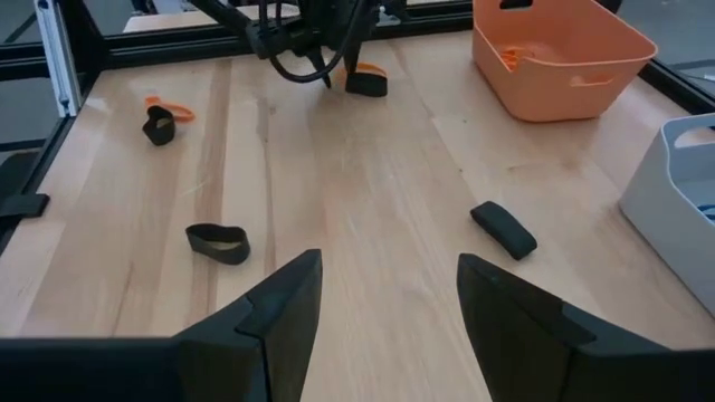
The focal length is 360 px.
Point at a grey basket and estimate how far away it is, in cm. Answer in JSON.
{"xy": [671, 185], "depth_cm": 26.9}
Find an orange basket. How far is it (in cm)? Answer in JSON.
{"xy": [560, 55], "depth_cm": 50.0}
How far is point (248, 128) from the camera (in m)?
0.418
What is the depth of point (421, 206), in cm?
33.6
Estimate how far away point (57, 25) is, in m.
0.435
